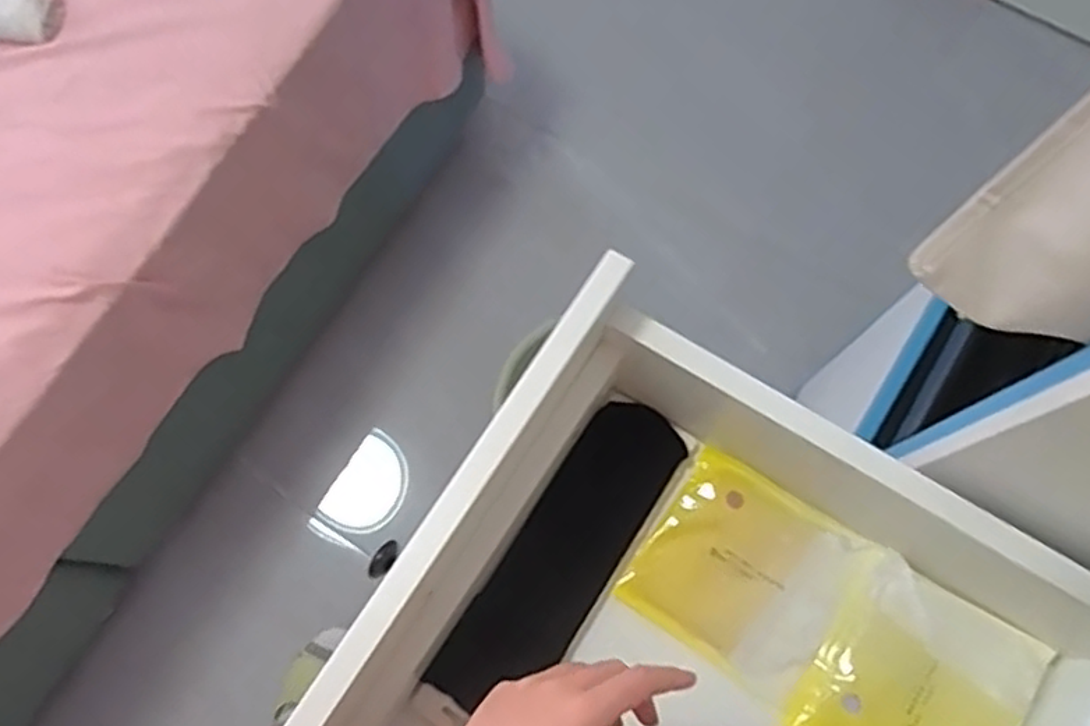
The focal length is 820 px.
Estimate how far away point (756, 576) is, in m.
0.588
